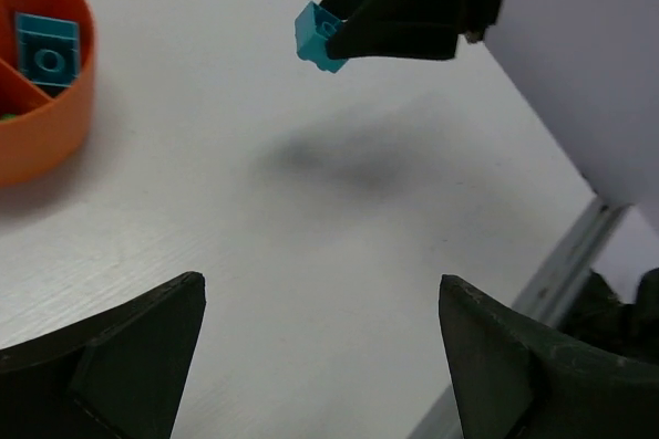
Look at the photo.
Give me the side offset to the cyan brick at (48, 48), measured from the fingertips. Left 17.8 cm
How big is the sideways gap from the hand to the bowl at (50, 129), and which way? Left 16.6 cm
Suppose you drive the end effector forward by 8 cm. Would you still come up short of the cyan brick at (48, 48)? Yes
